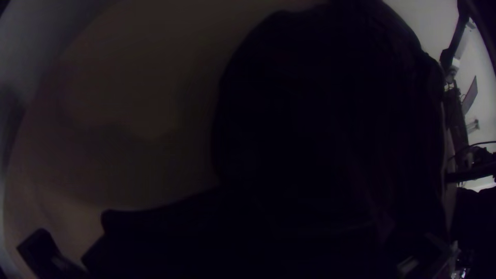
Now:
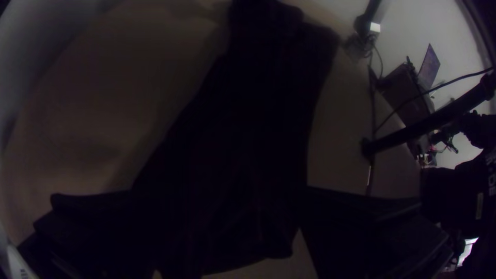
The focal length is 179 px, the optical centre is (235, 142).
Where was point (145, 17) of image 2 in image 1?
out of view
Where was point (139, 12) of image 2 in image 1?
out of view
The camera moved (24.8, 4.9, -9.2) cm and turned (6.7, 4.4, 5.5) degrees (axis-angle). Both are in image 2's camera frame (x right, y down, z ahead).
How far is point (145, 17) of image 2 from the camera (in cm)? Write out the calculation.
Match in image 1: out of view, so can't triangulate
Depth ~ 30.3 cm
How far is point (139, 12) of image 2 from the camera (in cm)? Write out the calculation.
Match in image 1: out of view, so can't triangulate
Depth ~ 30.6 cm
